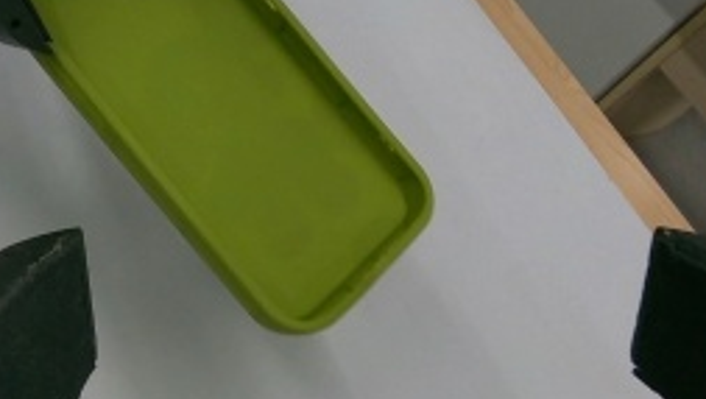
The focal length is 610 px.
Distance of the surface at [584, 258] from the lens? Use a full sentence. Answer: The distance between the lens and the surface at [584, 258] is 36.0 cm.
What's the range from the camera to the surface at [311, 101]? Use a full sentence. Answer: From the viewpoint of this photo, the surface at [311, 101] is 20.4 cm away.
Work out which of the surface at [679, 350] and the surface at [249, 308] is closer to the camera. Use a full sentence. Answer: Measured from the camera, the closer of the surface at [679, 350] and the surface at [249, 308] is the surface at [679, 350].
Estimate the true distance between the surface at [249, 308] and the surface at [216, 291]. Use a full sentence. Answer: Measured point to point, the surface at [249, 308] and the surface at [216, 291] are 7.2 cm apart.
